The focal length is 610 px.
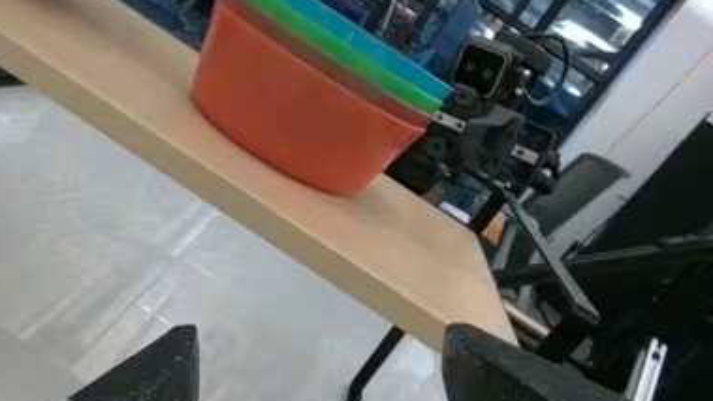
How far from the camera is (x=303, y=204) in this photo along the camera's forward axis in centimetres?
25.2

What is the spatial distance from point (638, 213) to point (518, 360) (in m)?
4.29

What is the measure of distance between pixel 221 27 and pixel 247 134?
46 millimetres

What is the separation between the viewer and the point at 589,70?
479.2cm

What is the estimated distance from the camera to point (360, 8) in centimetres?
468.4

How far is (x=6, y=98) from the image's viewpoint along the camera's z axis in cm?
53.2

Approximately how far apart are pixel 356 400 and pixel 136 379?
1.243 ft

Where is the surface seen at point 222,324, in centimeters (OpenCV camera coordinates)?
(-9.8, 9.0, 43.1)

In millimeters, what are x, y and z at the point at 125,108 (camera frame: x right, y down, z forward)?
(-88, -35, 223)

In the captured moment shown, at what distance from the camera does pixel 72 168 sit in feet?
1.62

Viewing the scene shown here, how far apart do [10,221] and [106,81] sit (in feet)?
0.66

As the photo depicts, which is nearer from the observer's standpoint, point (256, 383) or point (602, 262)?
point (256, 383)

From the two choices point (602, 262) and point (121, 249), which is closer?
point (121, 249)

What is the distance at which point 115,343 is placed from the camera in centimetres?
34.2

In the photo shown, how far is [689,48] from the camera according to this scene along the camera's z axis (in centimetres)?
437.0

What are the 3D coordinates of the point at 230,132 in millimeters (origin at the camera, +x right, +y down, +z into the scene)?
(-56, -30, 266)

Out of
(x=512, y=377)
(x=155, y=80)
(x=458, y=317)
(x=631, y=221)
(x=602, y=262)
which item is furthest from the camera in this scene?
(x=631, y=221)

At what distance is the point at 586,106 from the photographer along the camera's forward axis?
15.709ft

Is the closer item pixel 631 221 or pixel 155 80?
pixel 155 80

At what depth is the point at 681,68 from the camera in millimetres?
4399

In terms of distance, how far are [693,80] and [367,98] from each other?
4.72 metres

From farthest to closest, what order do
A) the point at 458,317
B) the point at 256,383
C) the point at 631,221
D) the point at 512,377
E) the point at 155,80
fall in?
the point at 631,221 > the point at 256,383 > the point at 155,80 > the point at 458,317 > the point at 512,377

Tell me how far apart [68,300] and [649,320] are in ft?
2.22
